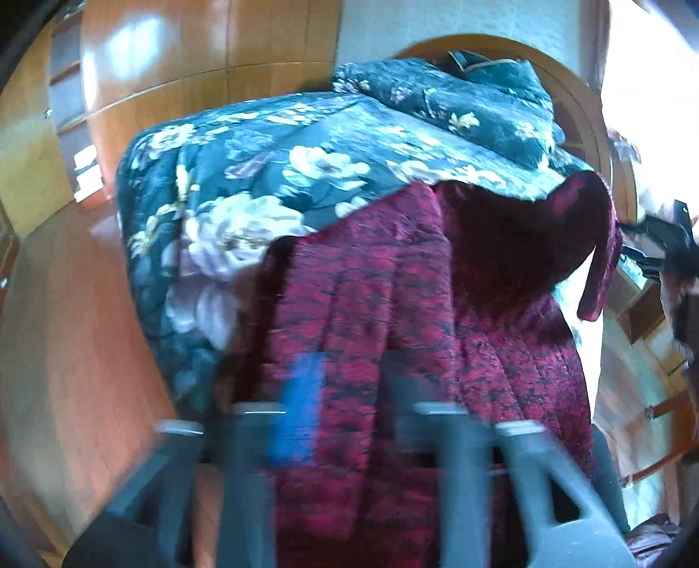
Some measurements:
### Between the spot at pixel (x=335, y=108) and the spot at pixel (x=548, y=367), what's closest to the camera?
the spot at pixel (x=548, y=367)

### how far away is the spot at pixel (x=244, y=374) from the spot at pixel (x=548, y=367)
0.294 m

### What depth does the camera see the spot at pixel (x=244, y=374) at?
0.196 m

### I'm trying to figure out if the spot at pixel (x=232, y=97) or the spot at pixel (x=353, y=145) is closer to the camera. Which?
the spot at pixel (x=353, y=145)

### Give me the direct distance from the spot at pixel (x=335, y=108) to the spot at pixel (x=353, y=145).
0.429 m

